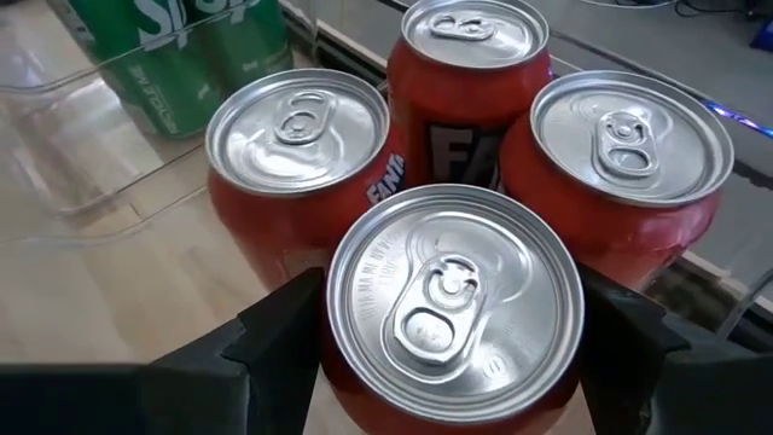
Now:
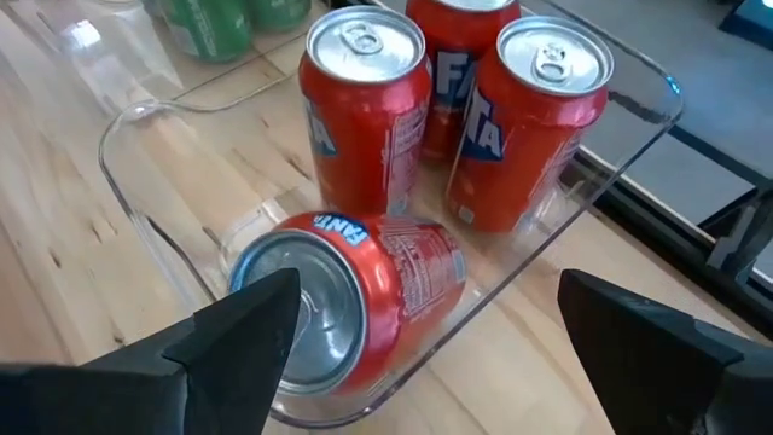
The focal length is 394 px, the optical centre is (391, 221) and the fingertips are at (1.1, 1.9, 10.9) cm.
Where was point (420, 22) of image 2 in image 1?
[403, 86]
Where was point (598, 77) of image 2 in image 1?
[707, 171]
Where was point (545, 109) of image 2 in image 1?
[625, 226]
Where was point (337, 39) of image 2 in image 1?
[260, 123]
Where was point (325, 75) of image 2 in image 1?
[234, 187]
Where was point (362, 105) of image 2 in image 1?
[289, 230]
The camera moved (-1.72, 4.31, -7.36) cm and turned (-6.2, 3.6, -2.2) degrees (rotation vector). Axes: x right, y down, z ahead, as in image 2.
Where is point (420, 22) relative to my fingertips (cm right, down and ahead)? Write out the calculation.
Match in image 1: (403, 86)
Lens distortion: small
With the camera's turn undone = (403, 86) rotated by (6.2, -3.6, 2.2) degrees = (384, 36)
Disparity in x = 384 - 420 = -36 px
Pixels from centre = 384 - 391 = -7 px
Depth = (focal length · move right - pixels from centre · move ahead) / disparity = (394 · (-1.72) - (-7) · (-7.36)) / (-36) = (-677.68 - 51.52) / (-36) = -729.2 / (-36) = 20.3 cm
Right of the camera = (x - centre x) · depth / focal length = (420 - 391) · 20.3 / 394 = 1.5 cm
Down from the camera = (y - centre y) · depth / focal length = (22 - 221) · 20.3 / 394 = -10.3 cm
From the fingertips = (right, down, depth) - fingertips = (1.5, -10.3, 20.3) - (1.1, 1.9, 10.9) = (0.4, -12.2, 9.4) cm
Between the fingers? no
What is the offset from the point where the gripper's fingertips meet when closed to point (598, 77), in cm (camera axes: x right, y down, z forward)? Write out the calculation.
Match in image 1: (707, 171)
Lens distortion: small
With the camera's turn undone = (707, 171) rotated by (6.2, -3.6, 2.2) degrees = (676, 142)
Disparity in x = 676 - 598 = 78 px
Pixels from centre = 676 - 391 = 285 px
Depth = (focal length · move right - pixels from centre · move ahead) / disparity = (394 · (-1.72) - 285 · (-7.36)) / 78 = (-677.68 - (-2097.6)) / 78 = 1419.92 / 78 = 18.2 cm
Right of the camera = (x - centre x) · depth / focal length = (598 - 391) · 18.2 / 394 = 9.6 cm
Down from the camera = (y - centre y) · depth / focal length = (77 - 221) · 18.2 / 394 = -6.7 cm
From the fingertips = (right, down, depth) - fingertips = (9.6, -6.7, 18.2) - (1.1, 1.9, 10.9) = (8.5, -8.6, 7.3) cm
Between the fingers? no
